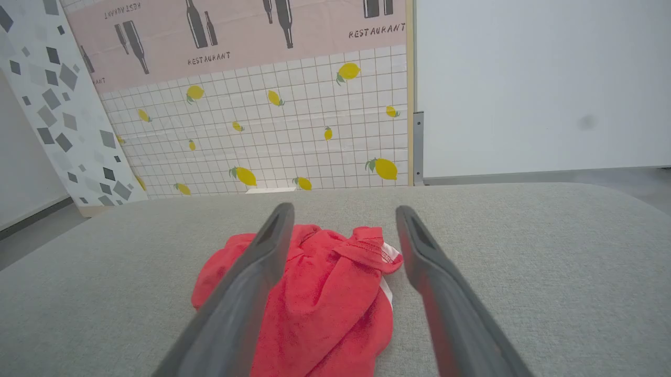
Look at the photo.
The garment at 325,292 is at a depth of 0.21 m.
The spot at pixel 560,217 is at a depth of 0.33 m.
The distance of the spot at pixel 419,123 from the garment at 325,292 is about 0.85 m.
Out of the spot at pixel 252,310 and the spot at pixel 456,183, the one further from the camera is the spot at pixel 456,183.
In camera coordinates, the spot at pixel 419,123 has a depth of 0.93 m.
